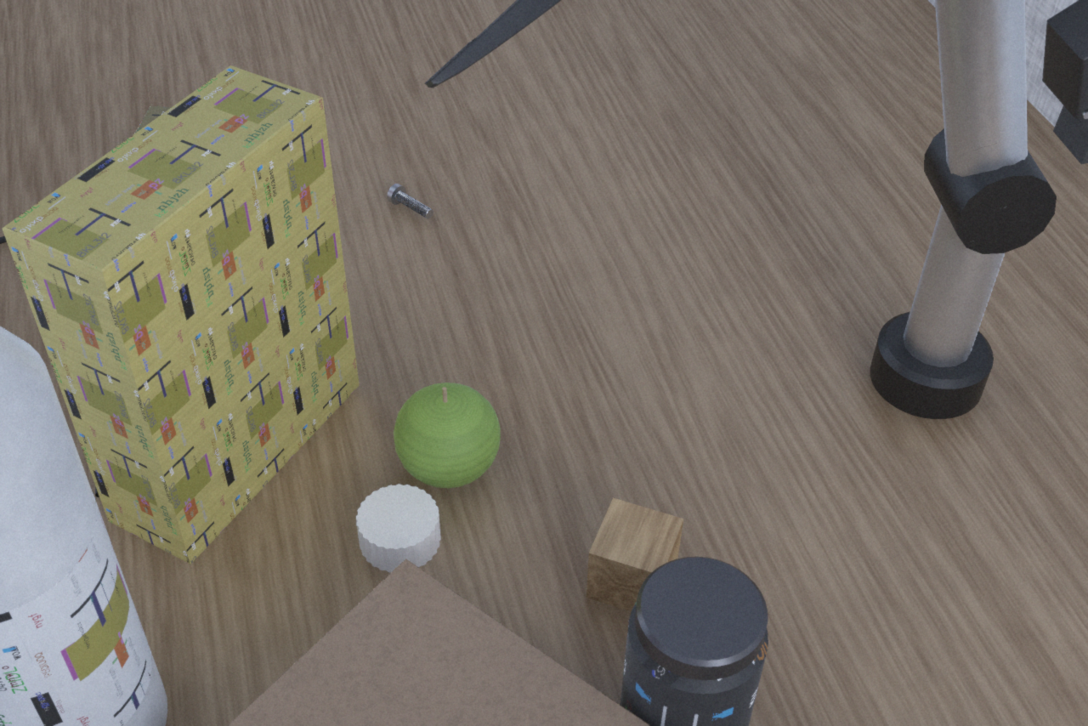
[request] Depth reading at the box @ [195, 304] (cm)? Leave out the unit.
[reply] 62.9
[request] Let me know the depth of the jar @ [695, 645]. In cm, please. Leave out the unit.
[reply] 56.3
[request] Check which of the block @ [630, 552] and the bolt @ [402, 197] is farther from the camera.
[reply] bolt
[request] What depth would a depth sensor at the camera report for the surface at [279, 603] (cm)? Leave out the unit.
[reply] 69.4
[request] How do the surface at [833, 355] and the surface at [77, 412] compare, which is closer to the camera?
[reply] surface at [77, 412]
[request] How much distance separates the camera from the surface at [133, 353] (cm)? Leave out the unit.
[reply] 60.0
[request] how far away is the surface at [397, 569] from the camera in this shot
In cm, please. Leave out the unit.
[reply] 65.4
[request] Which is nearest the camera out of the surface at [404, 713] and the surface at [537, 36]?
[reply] surface at [404, 713]
